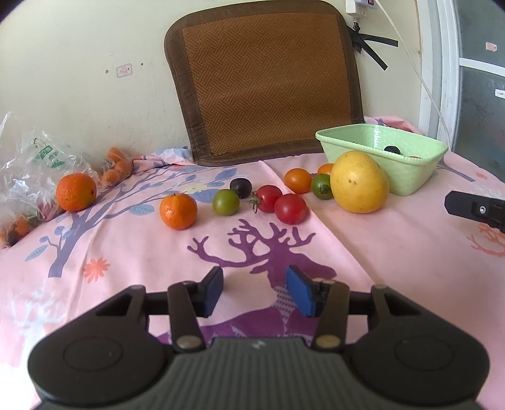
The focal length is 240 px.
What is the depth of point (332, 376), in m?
0.045
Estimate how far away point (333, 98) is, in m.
0.446
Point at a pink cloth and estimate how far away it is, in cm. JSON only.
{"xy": [444, 261], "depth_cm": 15.6}
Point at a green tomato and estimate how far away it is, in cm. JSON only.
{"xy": [225, 202], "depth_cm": 23.5}
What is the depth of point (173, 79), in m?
0.377
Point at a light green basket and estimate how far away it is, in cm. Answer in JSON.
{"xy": [407, 174], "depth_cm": 22.3}
